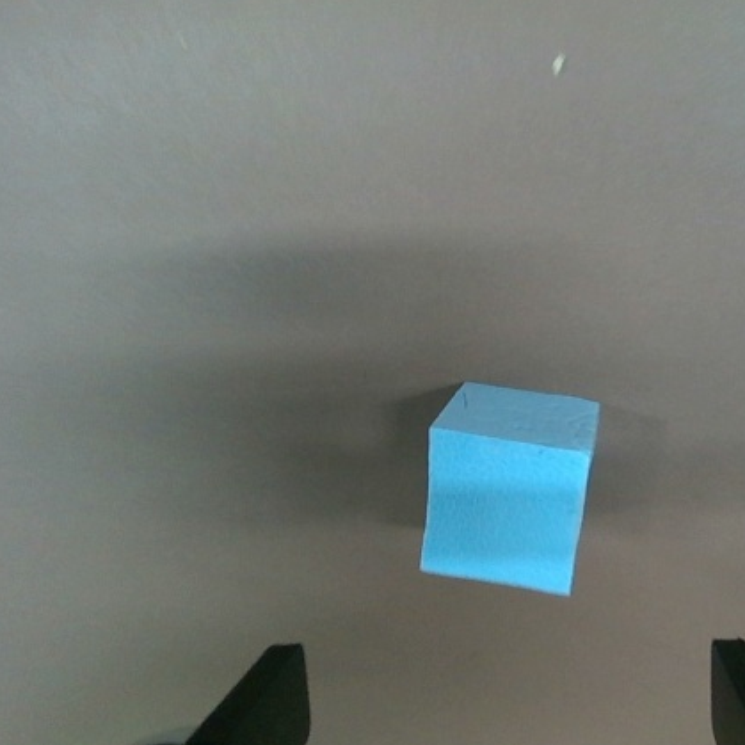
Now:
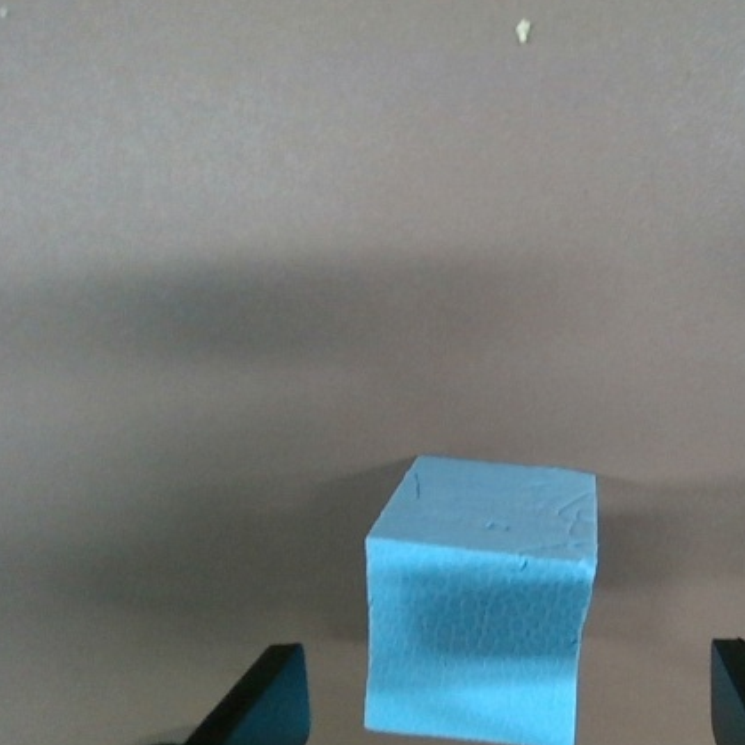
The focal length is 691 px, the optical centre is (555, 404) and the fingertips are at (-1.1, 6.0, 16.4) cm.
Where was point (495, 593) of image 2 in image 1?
[520, 471]
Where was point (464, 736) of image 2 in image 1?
[491, 579]
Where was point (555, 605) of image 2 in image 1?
[561, 481]
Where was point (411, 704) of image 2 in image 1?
[454, 553]
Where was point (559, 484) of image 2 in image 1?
[570, 406]
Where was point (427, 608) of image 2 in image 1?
[470, 480]
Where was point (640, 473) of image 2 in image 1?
[636, 405]
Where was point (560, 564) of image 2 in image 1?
[566, 452]
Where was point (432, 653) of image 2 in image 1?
[472, 514]
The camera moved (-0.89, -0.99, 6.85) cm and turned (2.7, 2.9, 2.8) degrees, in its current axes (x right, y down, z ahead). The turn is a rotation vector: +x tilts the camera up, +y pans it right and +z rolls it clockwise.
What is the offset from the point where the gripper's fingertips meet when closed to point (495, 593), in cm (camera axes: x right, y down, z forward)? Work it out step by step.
Match in image 1: (520, 471)
Lens distortion: small
Corrected for the turn = (520, 471) rotated by (-2.7, -2.9, -2.8) degrees = (489, 507)
Parallax in y = 507 − 593 = -86 px
Pixels from centre = 507 − 404 = 103 px
Depth = (focal length × move down − pixels from centre × move ahead) / parallax = (691 × (-0.99) − 103 × 6.85) / (-86) = (-684.09 − 705.55) / (-86) = -1389.64 / (-86) = 16.2 cm
Right of the camera = (x − centre x) × depth / focal length = (495 − 555) × 16.2 / 691 = -1.4 cm
Down from the camera = (y − centre y) × depth / focal length = (593 − 404) × 16.2 / 691 = 4.4 cm
Offset = (right, down, depth) − fingertips = (-1.4, 4.4, 16.2) − (-1.1, 6.0, 16.4) = (-0.3, -1.6, -0.2) cm
Between the fingers? maybe
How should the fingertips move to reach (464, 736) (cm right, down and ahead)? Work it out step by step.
Match in image 1: (491, 579)
Lens distortion: small
Corrected for the turn = (491, 579) rotated by (-2.7, -2.9, -2.8) degrees = (464, 619)
Parallax in y = 619 − 736 = -117 px
Pixels from centre = 619 − 404 = 215 px
Depth = (focal length × move down − pixels from centre × move ahead) / parallax = (691 × (-0.99) − 215 × 6.85) / (-117) = (-684.09 − 1472.75) / (-117) = -2156.84 / (-117) = 18.4 cm
Right of the camera = (x − centre x) × depth / focal length = (464 − 555) × 18.4 / 691 = -2.4 cm
Down from the camera = (y − centre y) × depth / focal length = (736 − 404) × 18.4 / 691 = 8.8 cm
Offset = (right, down, depth) − fingertips = (-2.4, 8.8, 18.4) − (-1.1, 6.0, 16.4) = (-1.3, 2.8, 2.0) cm
Between the fingers? no
